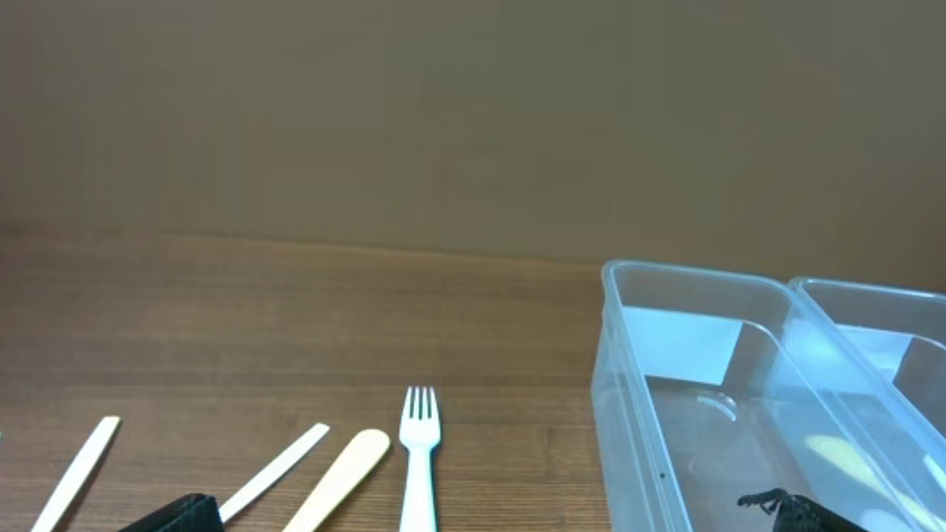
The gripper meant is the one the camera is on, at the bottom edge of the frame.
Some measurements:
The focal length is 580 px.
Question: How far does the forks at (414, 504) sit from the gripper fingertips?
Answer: About 23.2 cm

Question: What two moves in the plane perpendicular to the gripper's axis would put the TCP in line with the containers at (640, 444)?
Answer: Right 6.2 cm and down 8.7 cm

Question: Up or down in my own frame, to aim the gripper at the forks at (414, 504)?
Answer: Down

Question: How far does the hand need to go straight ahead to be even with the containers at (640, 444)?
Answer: About 13.0 cm

